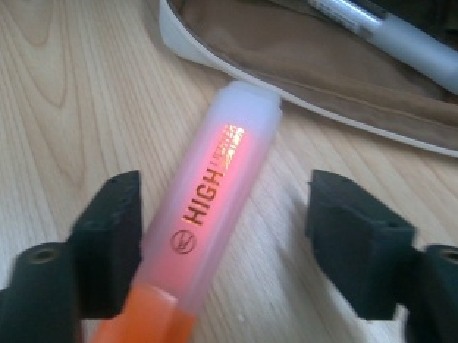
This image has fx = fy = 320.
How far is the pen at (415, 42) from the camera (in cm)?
11.3
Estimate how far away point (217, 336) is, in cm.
9.6
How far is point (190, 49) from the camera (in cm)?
13.0
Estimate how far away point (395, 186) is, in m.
0.113
